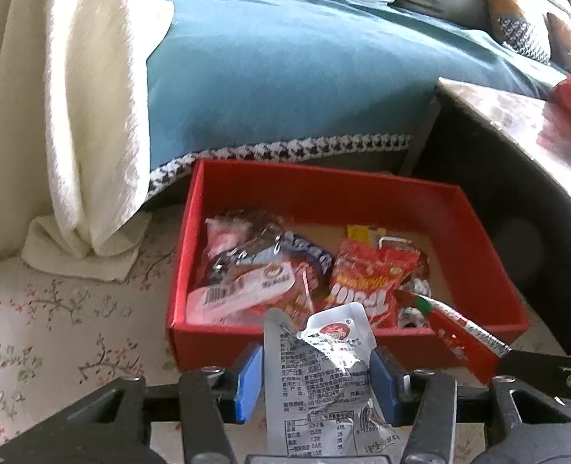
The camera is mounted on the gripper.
**Please determine how far apart the silver-white snack pouch @ (320, 370) and the floral cloth @ (44, 320) are. Use mm. A rough figure will do. Digits only.**
256

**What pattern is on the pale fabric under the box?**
It has a scattered print of small reddish floral or leaf-like sprigs.

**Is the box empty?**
No, it has packets in it.

**How much distance separates the camera from the silver-white snack pouch @ (320, 370) in mm? A rough figure will do. Digits only.**
141

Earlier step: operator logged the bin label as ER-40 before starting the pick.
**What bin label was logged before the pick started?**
The logged bin label was ER-40.

**Give the range difference of the red box @ (477, 227) relative to the floral cloth @ (44, 320). Use mm. A rough figure will do. Digits only.**
75

**Which has the larger depth value, the white towel @ (44, 99) or the spot @ (561, 222)?**
spot @ (561, 222)

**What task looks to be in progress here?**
The gripper seems to be moving a packet into or out of an open container of packets.

